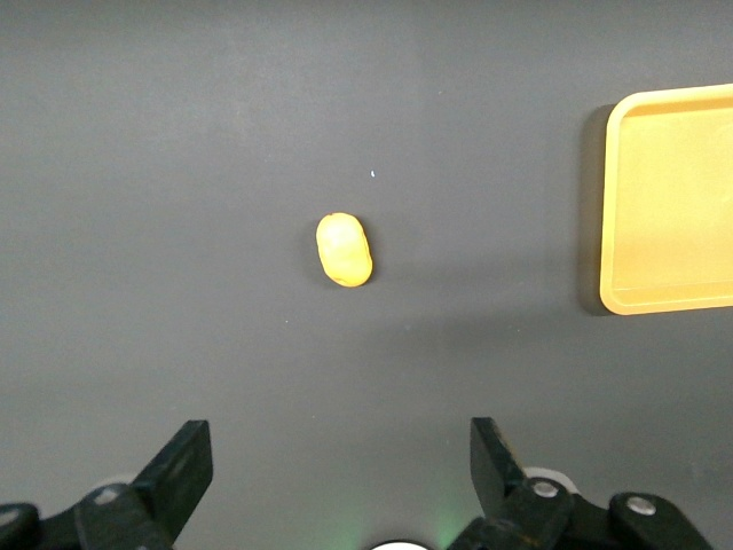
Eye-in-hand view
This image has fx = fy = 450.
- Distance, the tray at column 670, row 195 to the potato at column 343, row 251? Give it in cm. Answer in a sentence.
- The vector from the tray at column 670, row 195 to the potato at column 343, row 251 has a length of 40.8 centimeters.
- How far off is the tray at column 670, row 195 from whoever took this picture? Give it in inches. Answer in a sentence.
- The estimated depth of the tray at column 670, row 195 from the camera is 21.3 inches.
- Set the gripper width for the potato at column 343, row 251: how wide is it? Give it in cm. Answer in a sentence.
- A grasp on the potato at column 343, row 251 requires a jaw opening of about 6.2 centimeters.
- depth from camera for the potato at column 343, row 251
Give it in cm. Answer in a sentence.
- The potato at column 343, row 251 appears at a camera distance of 50.9 centimeters.
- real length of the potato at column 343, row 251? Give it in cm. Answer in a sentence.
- A ruler laid along the potato at column 343, row 251 would read about 9.2 centimeters.
